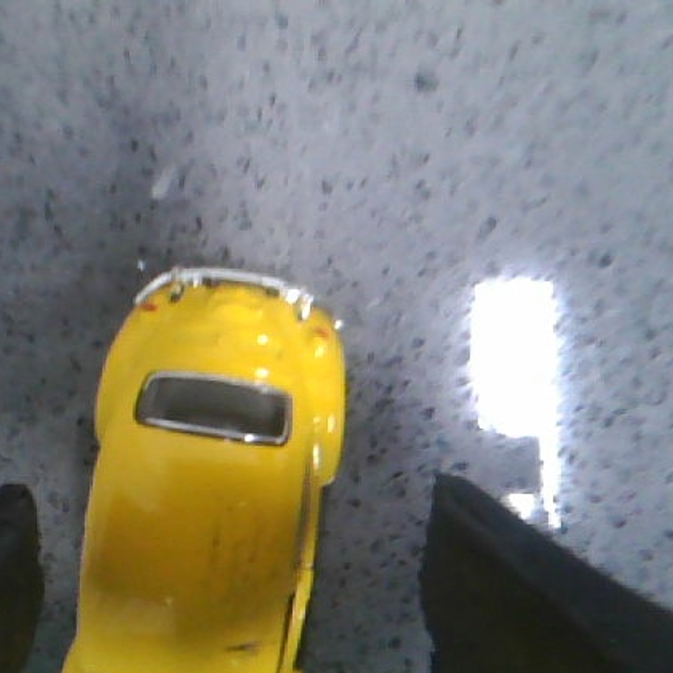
In this wrist-cam shot, should you move up or down to point straight at the yellow beetle @ (221, 384)?
Answer:
up
Could you estimate how far the yellow beetle @ (221, 384) is from the camera? Give it in mm.
Answer:
127 mm
